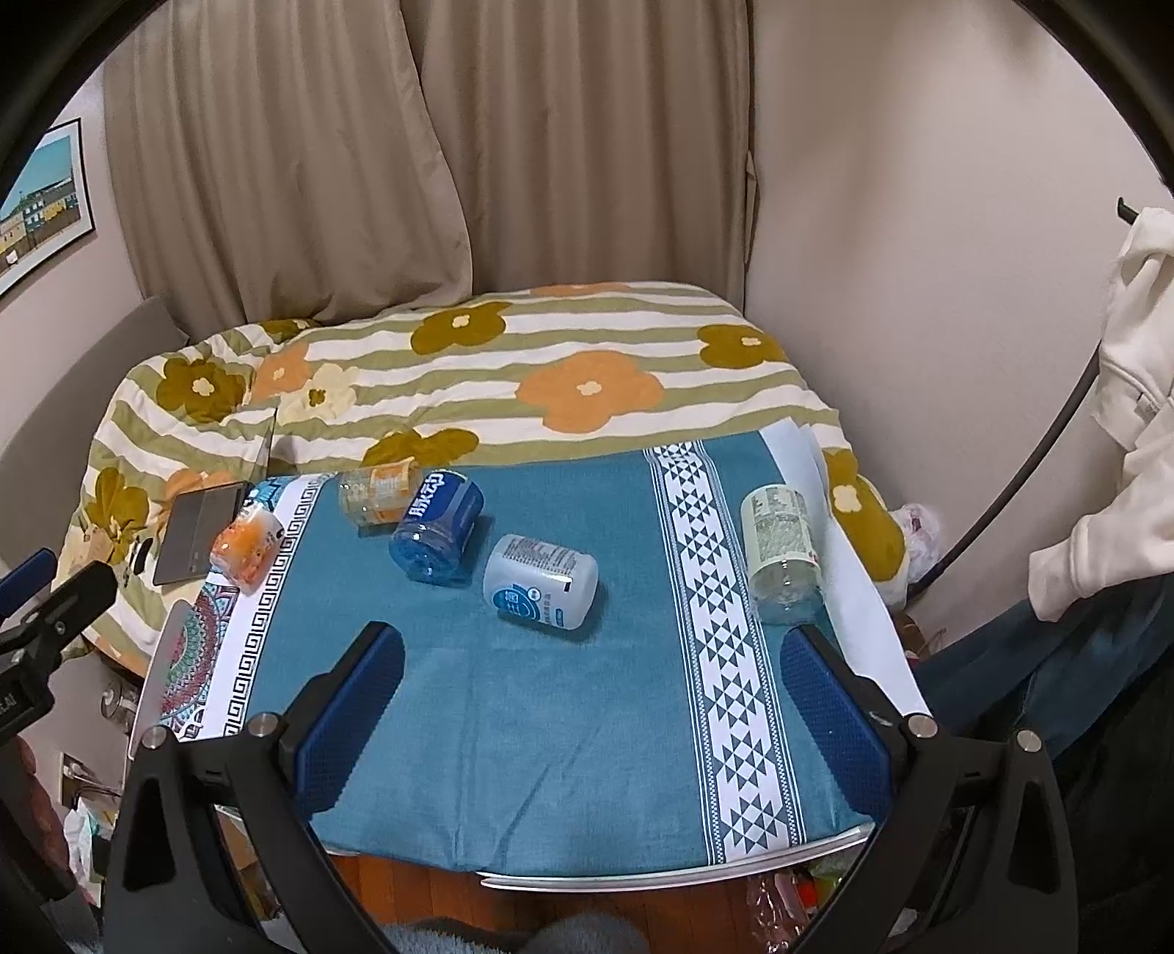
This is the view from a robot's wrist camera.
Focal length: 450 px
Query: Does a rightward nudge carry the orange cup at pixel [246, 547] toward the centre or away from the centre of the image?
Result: toward the centre
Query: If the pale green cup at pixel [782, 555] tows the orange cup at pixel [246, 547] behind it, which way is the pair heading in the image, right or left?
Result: right
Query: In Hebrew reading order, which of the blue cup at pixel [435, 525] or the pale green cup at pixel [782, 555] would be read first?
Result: the pale green cup
